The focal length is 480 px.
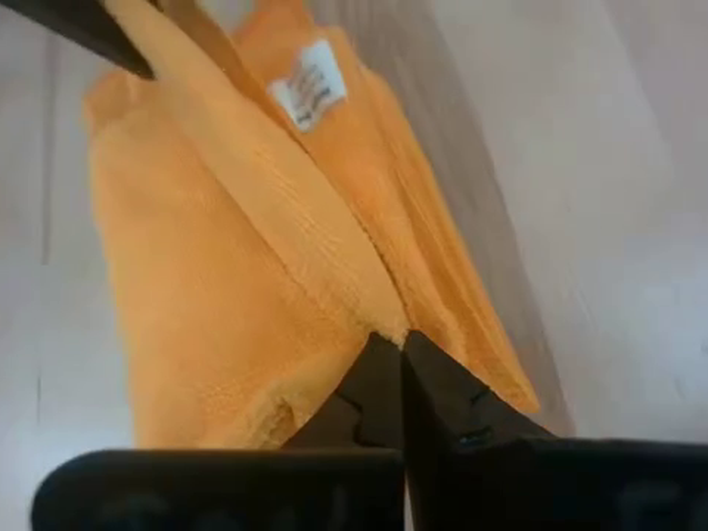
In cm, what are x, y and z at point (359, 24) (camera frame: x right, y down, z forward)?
(0.2, -9.7, 19.2)

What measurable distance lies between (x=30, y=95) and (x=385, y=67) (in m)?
0.19

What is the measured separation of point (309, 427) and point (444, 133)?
0.13 metres

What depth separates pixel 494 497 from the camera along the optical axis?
0.05 m

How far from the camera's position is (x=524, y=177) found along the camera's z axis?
0.16 metres

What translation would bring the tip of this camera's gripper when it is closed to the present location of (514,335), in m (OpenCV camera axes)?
(0.041, 0.002, 0.038)

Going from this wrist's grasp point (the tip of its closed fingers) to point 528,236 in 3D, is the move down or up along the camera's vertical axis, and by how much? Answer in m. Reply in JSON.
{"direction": "up", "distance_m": 0.028}

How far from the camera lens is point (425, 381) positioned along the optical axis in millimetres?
79

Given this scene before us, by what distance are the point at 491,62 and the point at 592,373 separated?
0.363 ft

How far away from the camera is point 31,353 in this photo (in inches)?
7.84

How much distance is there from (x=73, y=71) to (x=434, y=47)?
17.7 centimetres

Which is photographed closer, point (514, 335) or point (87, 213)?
point (514, 335)

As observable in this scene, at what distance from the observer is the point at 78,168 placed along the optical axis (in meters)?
0.21

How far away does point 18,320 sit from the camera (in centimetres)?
20.5

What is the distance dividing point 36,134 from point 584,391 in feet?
0.86

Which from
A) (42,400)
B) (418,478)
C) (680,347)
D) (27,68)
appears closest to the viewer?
(418,478)

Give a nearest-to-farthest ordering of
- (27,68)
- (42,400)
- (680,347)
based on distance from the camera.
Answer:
(680,347), (42,400), (27,68)

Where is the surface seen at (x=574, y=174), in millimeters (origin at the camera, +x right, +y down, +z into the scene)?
(71, -29, 154)

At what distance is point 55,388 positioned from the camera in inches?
7.53

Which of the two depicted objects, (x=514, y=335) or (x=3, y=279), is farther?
(x=3, y=279)

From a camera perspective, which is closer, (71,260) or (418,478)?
(418,478)

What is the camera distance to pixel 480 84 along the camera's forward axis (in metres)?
0.17

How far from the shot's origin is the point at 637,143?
15.1 cm

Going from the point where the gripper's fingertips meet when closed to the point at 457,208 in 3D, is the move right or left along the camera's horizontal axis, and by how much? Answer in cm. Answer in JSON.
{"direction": "right", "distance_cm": 2.7}

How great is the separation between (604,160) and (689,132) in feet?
0.08

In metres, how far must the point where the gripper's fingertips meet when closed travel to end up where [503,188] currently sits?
0.08

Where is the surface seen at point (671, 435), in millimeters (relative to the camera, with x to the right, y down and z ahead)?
(86, 46, 130)
